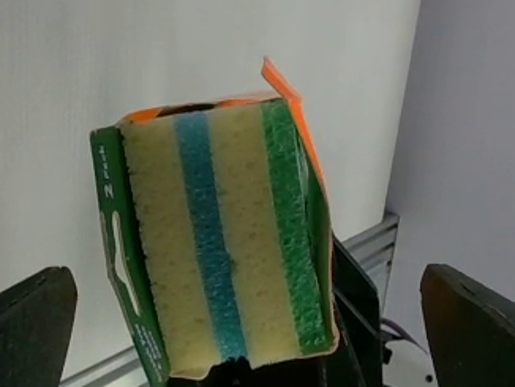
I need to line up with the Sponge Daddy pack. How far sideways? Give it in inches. left by 0.3 inches
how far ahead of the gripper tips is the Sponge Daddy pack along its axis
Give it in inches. 0.3 inches
